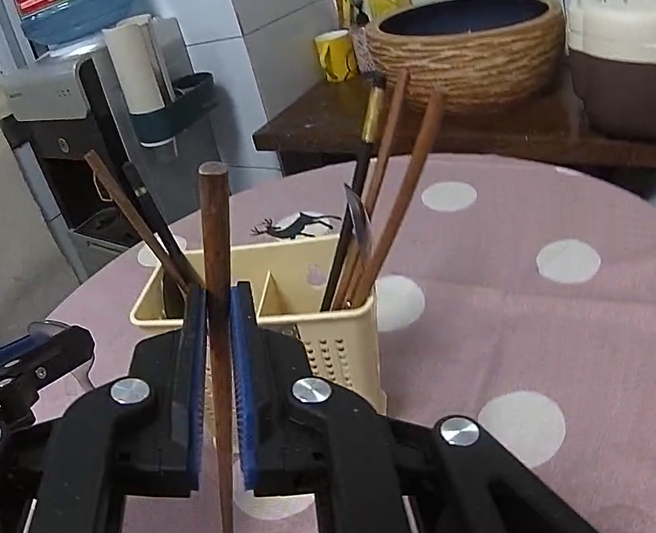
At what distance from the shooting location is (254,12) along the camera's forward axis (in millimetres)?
856

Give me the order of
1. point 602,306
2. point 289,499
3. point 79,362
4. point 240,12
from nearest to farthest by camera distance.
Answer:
point 79,362, point 289,499, point 602,306, point 240,12

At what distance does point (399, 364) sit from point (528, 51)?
21.07 inches

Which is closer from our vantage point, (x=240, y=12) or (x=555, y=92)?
(x=555, y=92)

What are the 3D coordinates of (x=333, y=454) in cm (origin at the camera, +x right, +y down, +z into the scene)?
(0.2, 2.9, 7.1)

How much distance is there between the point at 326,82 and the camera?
1076mm

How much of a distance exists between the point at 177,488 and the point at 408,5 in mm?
1137

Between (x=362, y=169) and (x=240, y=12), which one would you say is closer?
(x=362, y=169)

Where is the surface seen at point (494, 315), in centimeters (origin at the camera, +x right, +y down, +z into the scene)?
(15.4, 4.9, 42.3)

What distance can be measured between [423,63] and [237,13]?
38.5cm

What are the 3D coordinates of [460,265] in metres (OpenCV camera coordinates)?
(0.138, 0.003, 0.488)

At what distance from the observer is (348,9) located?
1.037 m

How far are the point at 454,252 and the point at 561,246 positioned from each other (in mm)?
120

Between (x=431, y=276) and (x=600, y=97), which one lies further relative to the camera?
(x=600, y=97)

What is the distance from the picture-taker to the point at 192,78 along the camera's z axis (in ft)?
2.947

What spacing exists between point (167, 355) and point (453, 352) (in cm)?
34.7

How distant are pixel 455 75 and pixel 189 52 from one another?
0.573 metres

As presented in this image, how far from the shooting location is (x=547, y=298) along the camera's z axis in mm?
422

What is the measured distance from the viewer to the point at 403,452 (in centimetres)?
7.5

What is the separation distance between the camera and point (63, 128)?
2.666 feet

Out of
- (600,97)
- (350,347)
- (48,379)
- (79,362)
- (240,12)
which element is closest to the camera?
(48,379)

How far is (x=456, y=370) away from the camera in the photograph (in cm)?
38.7

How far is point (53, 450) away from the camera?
0.060 meters
